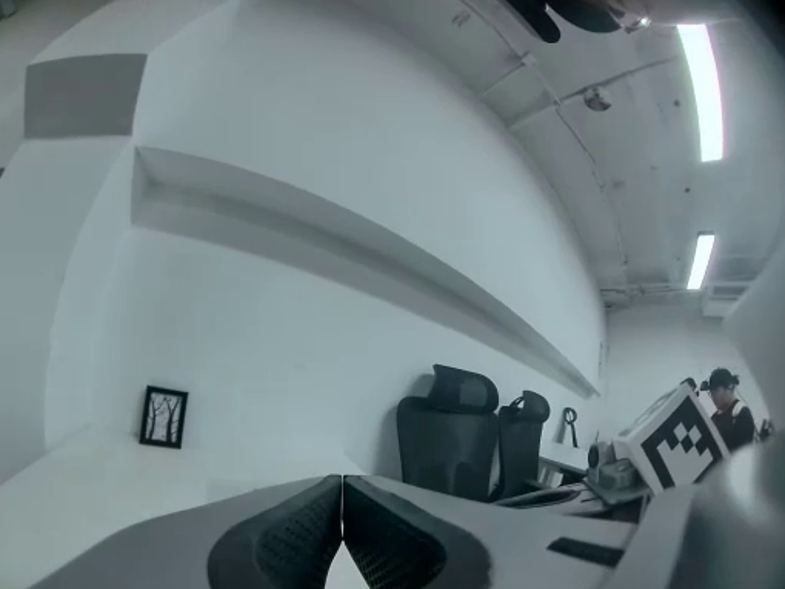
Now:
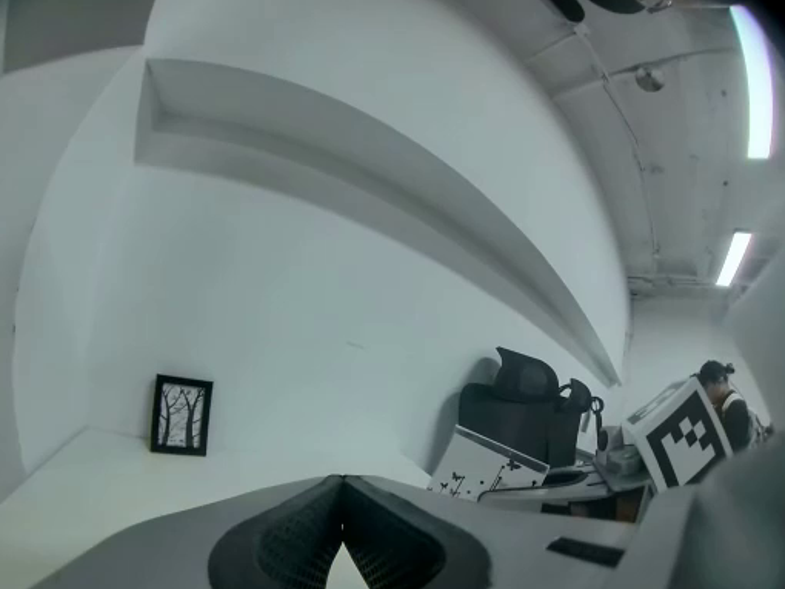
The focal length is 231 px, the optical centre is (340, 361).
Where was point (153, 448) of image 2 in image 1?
[140, 441]
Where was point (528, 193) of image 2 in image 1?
[461, 228]
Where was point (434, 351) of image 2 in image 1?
[373, 370]
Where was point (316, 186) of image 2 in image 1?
[269, 242]
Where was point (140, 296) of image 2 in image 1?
[137, 327]
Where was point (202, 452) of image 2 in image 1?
[178, 446]
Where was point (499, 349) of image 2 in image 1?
[436, 366]
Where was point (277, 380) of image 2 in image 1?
[237, 392]
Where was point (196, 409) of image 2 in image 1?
[175, 412]
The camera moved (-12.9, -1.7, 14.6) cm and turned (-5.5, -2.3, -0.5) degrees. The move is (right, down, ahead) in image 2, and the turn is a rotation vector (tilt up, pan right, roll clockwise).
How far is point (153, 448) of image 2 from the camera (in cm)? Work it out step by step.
In image 1: (140, 441)
Lens distortion: too large to triangulate
Depth: about 36.1 cm
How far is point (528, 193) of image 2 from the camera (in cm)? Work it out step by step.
In image 1: (461, 228)
Lens distortion: too large to triangulate
Depth: about 53.8 cm
